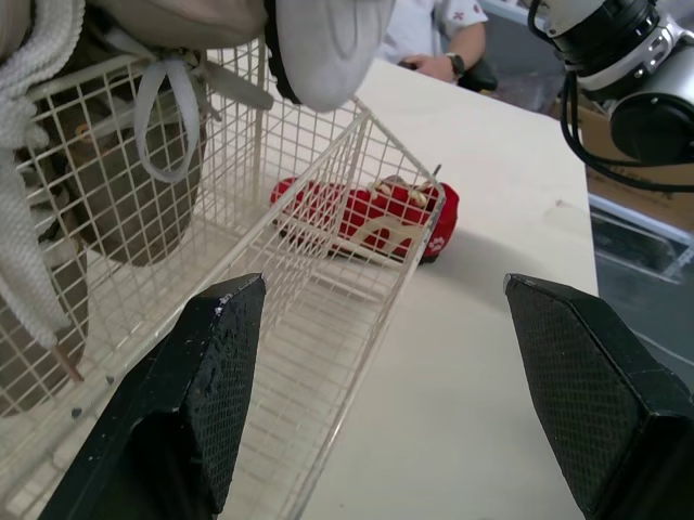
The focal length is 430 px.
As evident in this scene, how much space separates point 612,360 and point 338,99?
0.555 feet

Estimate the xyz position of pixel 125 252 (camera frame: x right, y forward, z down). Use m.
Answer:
(-0.120, 0.226, -0.002)

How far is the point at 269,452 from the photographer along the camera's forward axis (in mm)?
251

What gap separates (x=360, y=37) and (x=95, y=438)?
0.586 feet

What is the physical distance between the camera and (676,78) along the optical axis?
0.288 metres

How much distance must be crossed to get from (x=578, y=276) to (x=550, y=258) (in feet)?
0.104

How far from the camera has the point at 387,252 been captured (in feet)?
1.217

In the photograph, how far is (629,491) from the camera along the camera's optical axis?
6.2 centimetres

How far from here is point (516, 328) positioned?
0.097 metres

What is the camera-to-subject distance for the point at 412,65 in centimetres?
90.6

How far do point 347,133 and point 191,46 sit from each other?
0.121 meters

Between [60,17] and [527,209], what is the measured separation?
47.1 centimetres

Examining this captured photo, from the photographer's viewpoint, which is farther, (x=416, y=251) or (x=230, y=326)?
(x=416, y=251)

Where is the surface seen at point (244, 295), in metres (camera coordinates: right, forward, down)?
(-0.021, 0.084, 0.008)

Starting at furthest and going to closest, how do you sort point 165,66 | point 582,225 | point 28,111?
point 582,225, point 165,66, point 28,111

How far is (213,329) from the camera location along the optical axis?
68 mm

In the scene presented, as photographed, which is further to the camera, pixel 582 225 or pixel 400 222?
pixel 582 225

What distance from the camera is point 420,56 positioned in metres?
0.912

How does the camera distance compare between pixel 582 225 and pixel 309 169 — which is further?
pixel 582 225

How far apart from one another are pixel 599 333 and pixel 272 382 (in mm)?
245

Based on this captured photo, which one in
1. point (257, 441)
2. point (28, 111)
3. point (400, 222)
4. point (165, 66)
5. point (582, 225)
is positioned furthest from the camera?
point (582, 225)

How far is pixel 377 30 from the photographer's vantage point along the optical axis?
0.627 ft

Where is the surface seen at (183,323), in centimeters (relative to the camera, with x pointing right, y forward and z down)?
(-2.7, 7.0, 1.1)
